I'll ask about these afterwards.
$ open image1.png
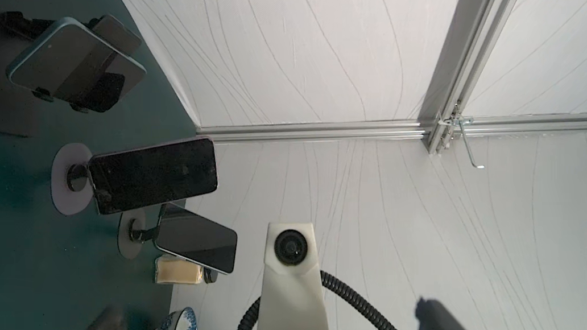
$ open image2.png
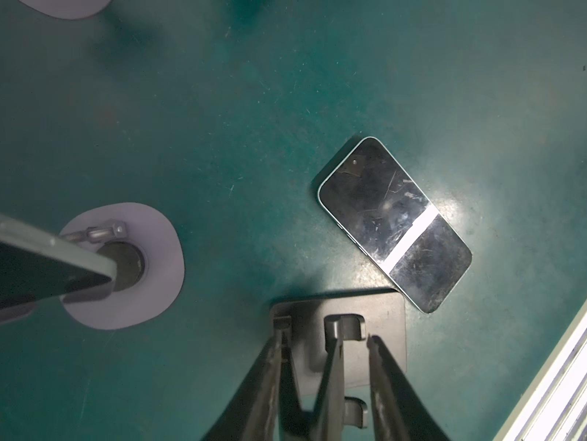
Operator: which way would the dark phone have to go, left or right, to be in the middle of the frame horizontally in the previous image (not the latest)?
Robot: Right
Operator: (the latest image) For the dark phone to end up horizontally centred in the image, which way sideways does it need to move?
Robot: Left
